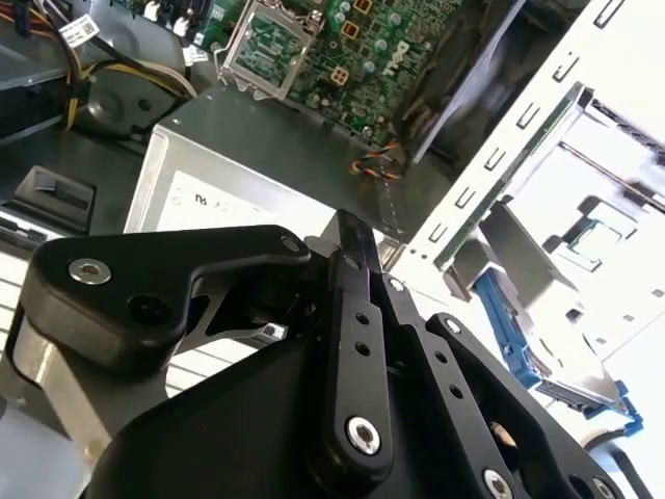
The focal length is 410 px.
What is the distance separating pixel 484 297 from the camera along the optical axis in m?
0.36

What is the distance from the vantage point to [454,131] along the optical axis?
198 millimetres

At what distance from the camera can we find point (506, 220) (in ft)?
1.14

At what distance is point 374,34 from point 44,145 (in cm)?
25.9

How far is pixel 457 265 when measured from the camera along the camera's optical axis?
408 mm

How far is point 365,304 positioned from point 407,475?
0.04 m

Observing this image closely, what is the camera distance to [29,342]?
70 millimetres

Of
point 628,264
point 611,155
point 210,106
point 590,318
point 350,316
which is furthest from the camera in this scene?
point 590,318

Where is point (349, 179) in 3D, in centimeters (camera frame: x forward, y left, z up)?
(26.9, -1.2, 4.5)

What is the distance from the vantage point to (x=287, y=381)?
0.07 meters

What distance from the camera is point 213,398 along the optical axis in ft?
0.21

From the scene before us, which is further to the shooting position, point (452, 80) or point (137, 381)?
point (452, 80)

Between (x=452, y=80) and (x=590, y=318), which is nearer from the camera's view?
(x=452, y=80)

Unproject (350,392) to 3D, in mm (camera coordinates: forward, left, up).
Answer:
(69, -3, -24)

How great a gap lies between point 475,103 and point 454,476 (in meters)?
0.17

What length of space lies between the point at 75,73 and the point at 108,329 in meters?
0.29

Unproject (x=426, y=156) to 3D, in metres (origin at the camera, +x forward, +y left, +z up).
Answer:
(0.211, -0.049, 0.047)

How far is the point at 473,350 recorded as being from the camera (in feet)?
0.35

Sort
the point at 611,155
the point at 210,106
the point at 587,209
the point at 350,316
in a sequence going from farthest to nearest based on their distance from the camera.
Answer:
the point at 587,209
the point at 611,155
the point at 210,106
the point at 350,316

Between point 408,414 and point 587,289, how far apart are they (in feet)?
1.44

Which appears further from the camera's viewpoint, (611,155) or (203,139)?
(611,155)

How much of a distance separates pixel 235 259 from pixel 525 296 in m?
0.24

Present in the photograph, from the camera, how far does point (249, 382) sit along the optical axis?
2.81 inches
